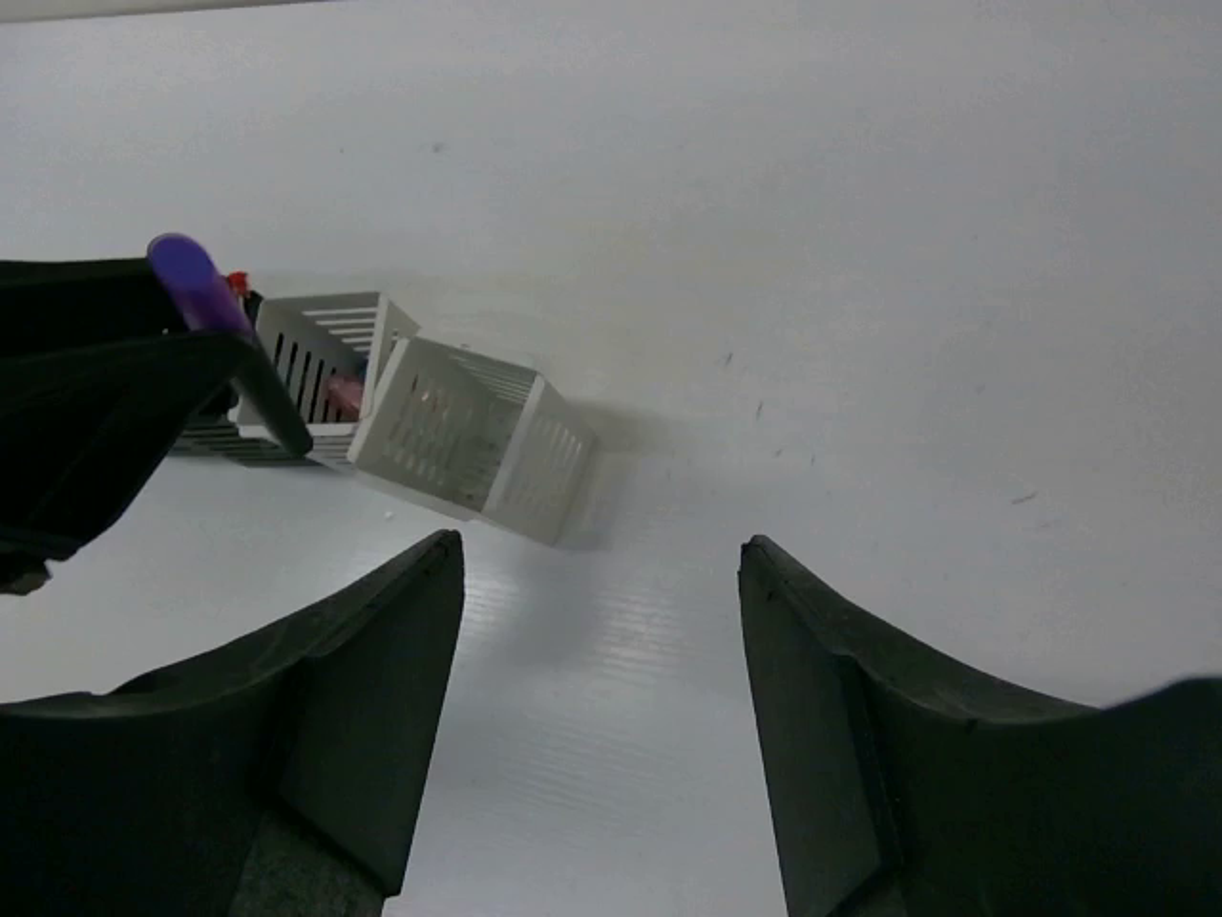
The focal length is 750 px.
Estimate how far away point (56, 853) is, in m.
0.050
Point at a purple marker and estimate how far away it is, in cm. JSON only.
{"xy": [180, 262], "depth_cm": 22.1}
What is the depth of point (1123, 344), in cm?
40.3
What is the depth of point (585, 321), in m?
0.480
